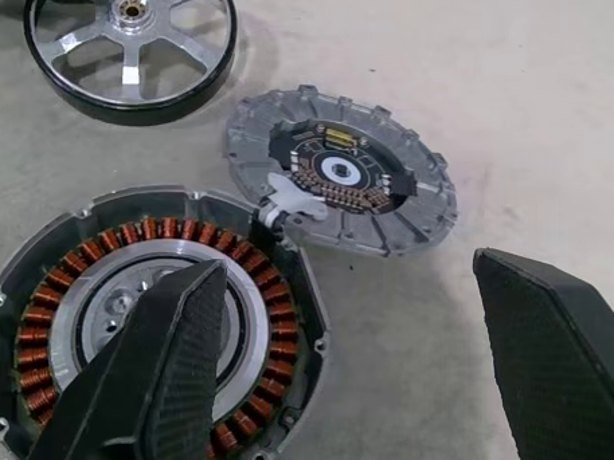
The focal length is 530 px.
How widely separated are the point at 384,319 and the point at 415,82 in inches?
4.79

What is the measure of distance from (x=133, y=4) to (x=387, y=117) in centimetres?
11.8

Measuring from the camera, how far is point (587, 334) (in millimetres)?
69

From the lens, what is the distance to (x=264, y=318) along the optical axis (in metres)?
0.157

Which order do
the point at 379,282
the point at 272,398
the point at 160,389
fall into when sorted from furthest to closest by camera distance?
the point at 379,282 → the point at 272,398 → the point at 160,389

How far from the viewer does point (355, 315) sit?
17.8 cm

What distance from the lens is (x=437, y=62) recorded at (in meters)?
0.257

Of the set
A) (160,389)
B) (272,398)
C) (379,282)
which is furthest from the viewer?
(379,282)

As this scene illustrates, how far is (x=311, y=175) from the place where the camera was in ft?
0.641

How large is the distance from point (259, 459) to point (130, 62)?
0.161 meters

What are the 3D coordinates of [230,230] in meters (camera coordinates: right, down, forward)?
(-0.025, 0.000, 0.175)

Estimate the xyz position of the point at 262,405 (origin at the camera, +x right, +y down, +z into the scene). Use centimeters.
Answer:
(-1.2, 4.8, 14.5)

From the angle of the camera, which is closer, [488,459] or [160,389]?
[160,389]

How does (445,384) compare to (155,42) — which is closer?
(445,384)

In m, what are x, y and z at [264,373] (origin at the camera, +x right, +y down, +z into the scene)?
(-0.012, 0.041, 0.152)

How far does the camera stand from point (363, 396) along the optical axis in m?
0.165

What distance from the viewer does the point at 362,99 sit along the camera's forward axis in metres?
0.234

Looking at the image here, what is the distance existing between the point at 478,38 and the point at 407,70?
0.054 meters

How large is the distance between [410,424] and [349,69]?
0.156 metres

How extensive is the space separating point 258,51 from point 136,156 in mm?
78

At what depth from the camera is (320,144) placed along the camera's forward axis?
0.686 feet

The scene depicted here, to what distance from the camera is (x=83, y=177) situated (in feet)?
0.631

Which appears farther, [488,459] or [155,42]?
[155,42]
